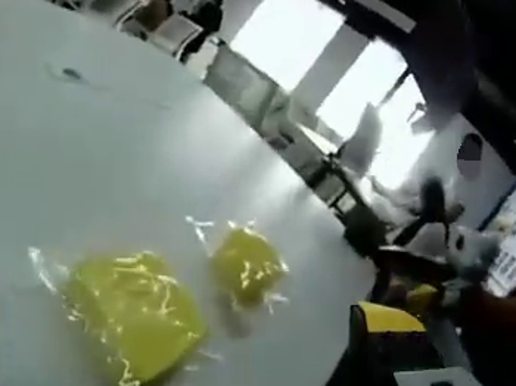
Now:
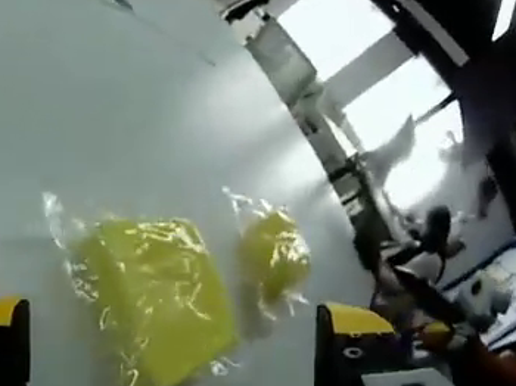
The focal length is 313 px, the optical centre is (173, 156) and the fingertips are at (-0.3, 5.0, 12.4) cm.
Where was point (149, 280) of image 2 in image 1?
[120, 300]
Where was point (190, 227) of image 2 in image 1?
[153, 255]
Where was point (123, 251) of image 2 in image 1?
[96, 281]
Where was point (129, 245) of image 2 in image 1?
[101, 276]
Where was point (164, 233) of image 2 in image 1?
[129, 263]
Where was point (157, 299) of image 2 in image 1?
[129, 314]
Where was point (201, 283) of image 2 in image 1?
[168, 297]
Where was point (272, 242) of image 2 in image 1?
[238, 255]
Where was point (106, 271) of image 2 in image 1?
[86, 297]
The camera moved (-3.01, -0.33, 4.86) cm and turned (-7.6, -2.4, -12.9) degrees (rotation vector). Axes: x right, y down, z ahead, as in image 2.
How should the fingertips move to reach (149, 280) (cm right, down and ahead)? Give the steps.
Match in image 1: (120, 300)
Lens distortion: too large to triangulate
Depth by eye ≈ 14.2 cm
Right of the camera ≈ -1.2 cm
Down from the camera ≈ 6.0 cm
Offset = (right, down, depth) − fingertips = (-1.2, 6.0, 14.2) − (-0.3, 5.0, 12.4) = (-0.9, 1.0, 1.8) cm
Would the fingertips close on that exact spot? no
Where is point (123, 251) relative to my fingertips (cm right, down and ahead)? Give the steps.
Match in image 1: (96, 281)
Lens distortion: too large to triangulate
Depth by eye ≈ 14.2 cm
Right of the camera ≈ -2.4 cm
Down from the camera ≈ 4.5 cm
Offset = (right, down, depth) − fingertips = (-2.4, 4.5, 14.2) − (-0.3, 5.0, 12.4) = (-2.1, -0.5, 1.8) cm
Would the fingertips close on that exact spot? no
